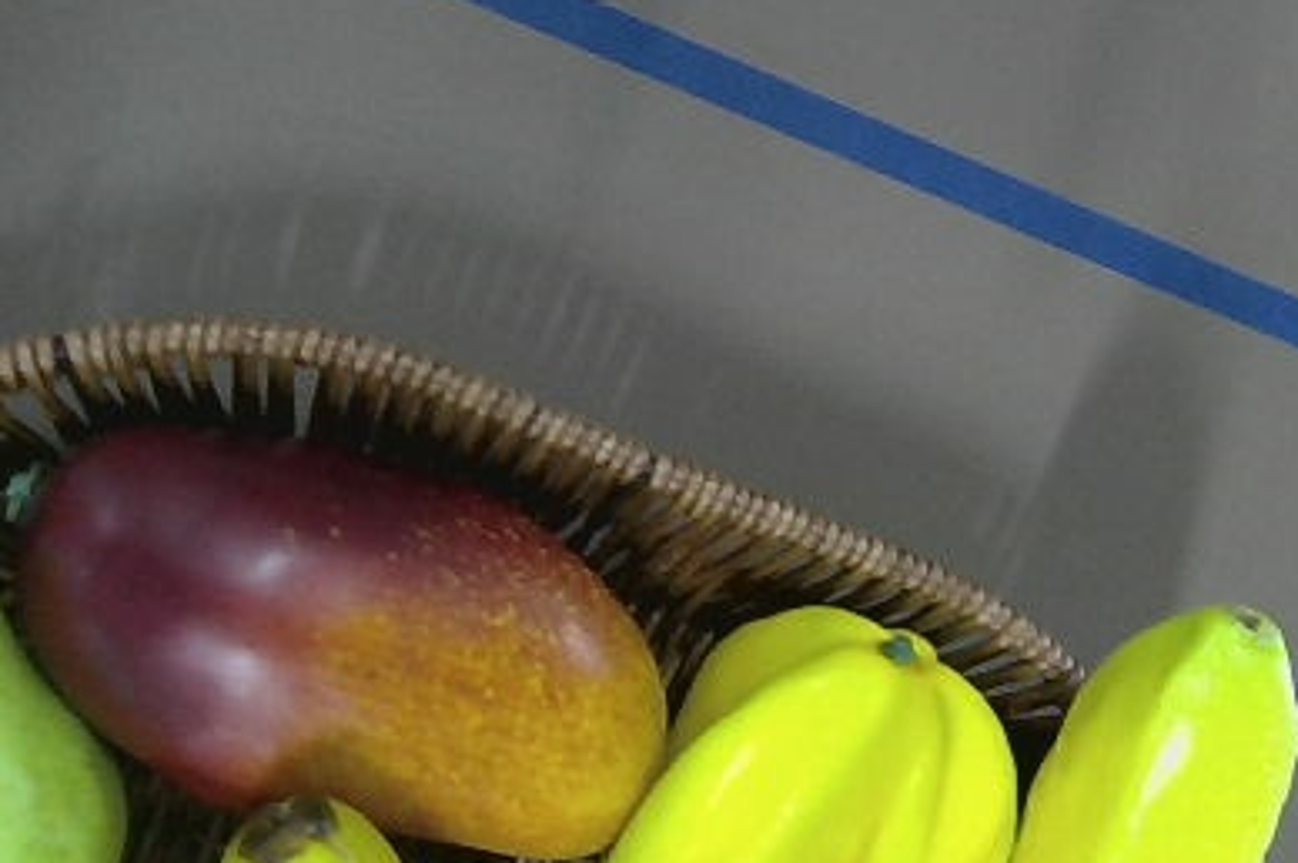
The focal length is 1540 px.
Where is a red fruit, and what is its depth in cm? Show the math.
Position in the image: (275, 617)
Edges: (19, 585), (660, 689)
Apparent size = √((660 - 19)² + (689 - 585)²) = 649 px
Actual size ≈ 10.9 cm
Distance = focal length × actual size / apparent size = 1540 × 10.9 / 649 = 25.9 cm
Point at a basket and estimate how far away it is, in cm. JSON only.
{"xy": [694, 550], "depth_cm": 28.1}
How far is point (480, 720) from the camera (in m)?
0.253
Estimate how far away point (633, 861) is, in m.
0.261
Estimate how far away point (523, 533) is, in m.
0.271
